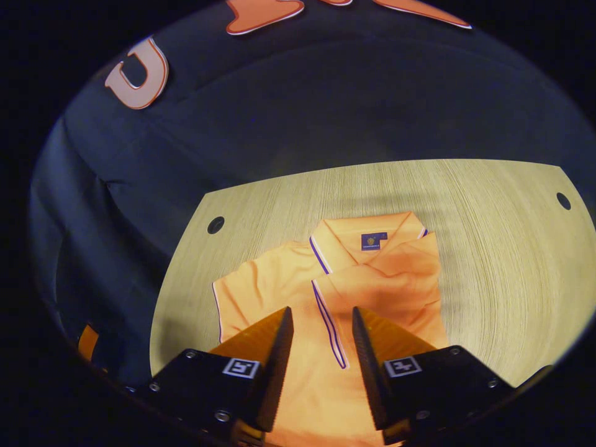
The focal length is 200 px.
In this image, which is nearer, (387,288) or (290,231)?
(387,288)

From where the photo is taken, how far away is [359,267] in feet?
0.835

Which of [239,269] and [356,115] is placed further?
[239,269]

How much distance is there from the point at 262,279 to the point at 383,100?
0.381m

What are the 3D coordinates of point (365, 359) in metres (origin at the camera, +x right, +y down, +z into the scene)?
(0.034, 0.083, 0.079)

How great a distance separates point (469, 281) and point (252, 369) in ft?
0.863

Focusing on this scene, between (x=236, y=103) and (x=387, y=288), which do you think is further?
(x=236, y=103)

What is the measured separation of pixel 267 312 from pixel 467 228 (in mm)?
336

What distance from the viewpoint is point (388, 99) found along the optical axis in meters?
0.230

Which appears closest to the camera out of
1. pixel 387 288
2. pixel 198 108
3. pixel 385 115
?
pixel 387 288

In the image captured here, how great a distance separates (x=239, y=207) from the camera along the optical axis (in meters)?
0.480

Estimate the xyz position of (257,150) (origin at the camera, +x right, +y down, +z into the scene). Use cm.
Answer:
(-9.1, -18.2, 40.8)

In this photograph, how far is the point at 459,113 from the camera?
0.197 metres

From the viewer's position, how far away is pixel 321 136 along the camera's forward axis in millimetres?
345

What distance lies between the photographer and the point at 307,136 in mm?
351

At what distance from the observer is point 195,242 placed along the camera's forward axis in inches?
18.75

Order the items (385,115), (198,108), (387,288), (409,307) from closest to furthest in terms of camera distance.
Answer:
(409,307) < (387,288) < (385,115) < (198,108)

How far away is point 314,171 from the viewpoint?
449mm

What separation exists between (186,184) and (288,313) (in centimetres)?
54.6

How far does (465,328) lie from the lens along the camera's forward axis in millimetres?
136

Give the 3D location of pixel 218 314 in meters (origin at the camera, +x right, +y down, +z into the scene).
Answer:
(-0.148, 0.184, 0.307)

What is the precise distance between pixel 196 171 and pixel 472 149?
68.3 cm

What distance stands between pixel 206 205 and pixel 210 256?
227 millimetres
